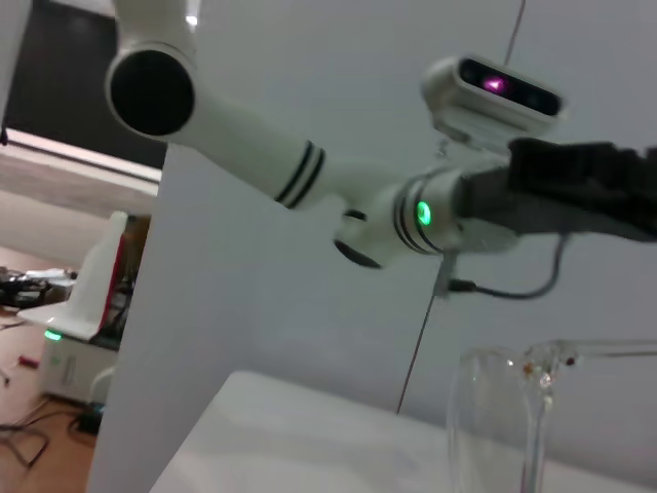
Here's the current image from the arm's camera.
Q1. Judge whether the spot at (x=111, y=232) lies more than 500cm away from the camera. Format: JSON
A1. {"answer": false}

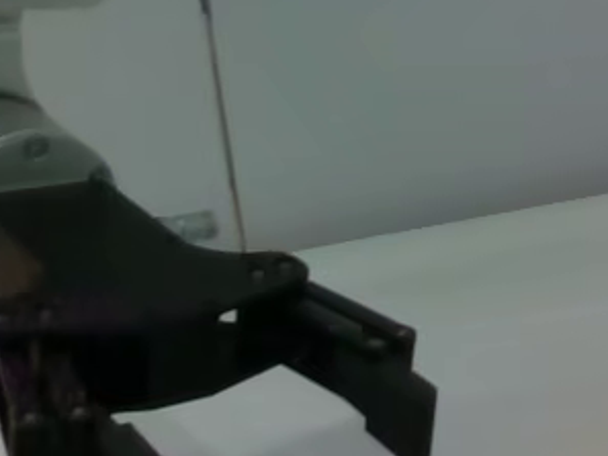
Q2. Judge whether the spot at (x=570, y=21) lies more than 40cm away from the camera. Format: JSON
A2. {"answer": true}

